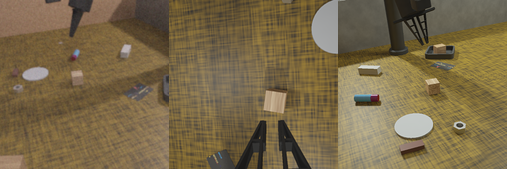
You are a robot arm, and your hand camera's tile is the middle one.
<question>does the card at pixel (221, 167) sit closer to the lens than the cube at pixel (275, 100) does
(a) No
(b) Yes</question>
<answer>(a)</answer>
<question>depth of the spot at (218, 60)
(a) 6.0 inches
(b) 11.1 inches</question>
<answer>(b)</answer>
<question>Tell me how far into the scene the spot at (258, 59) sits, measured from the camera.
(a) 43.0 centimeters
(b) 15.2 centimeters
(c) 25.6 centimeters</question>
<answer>(c)</answer>
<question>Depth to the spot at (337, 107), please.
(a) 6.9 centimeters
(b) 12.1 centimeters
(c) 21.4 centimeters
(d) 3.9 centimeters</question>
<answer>(c)</answer>
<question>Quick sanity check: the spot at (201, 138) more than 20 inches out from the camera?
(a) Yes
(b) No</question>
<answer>(b)</answer>
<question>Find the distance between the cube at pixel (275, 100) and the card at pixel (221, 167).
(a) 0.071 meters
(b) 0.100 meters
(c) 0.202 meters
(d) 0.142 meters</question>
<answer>(c)</answer>
